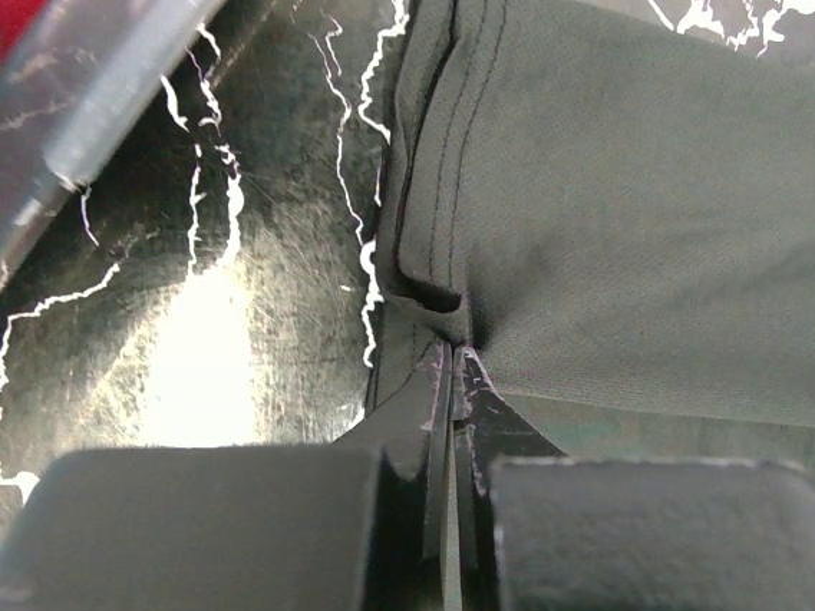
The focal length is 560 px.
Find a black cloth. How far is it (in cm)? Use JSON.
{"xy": [665, 223], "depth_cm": 18.6}
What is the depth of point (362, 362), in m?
0.178
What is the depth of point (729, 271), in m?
0.194
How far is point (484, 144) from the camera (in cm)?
16.9
